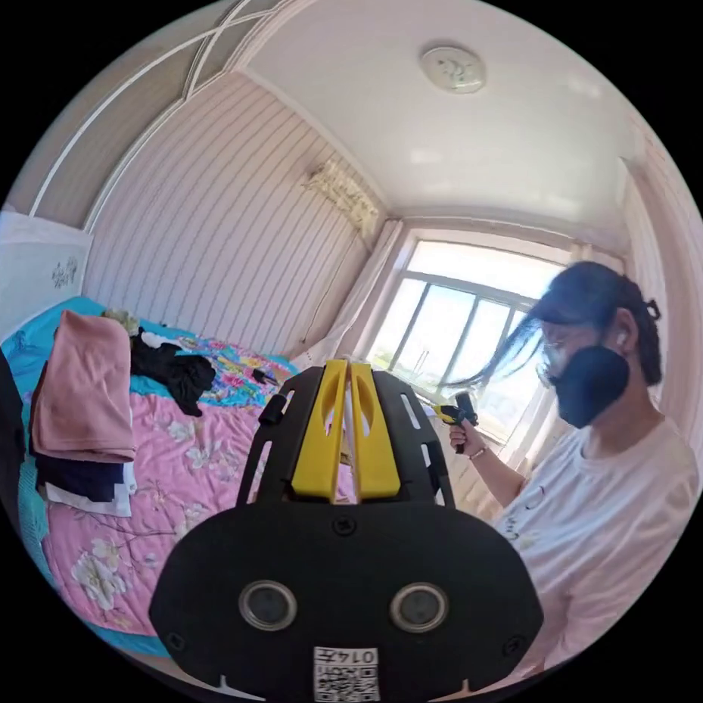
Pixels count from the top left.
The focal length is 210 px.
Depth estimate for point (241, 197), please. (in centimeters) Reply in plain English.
The range from the camera to point (241, 197) is 135.4cm.
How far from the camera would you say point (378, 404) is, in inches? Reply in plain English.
Seen from the camera, point (378, 404) lies at a depth of 3.5in.
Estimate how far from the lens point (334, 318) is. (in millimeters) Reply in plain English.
The z-distance from the camera to point (334, 318) is 2560mm.
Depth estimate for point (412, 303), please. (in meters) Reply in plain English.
From where the picture was taken, point (412, 303) is about 2.355m away.
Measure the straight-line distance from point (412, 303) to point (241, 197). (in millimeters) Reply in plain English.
A straight line from point (412, 303) to point (241, 197) would be 2029mm long.
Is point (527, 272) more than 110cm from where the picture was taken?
Yes.
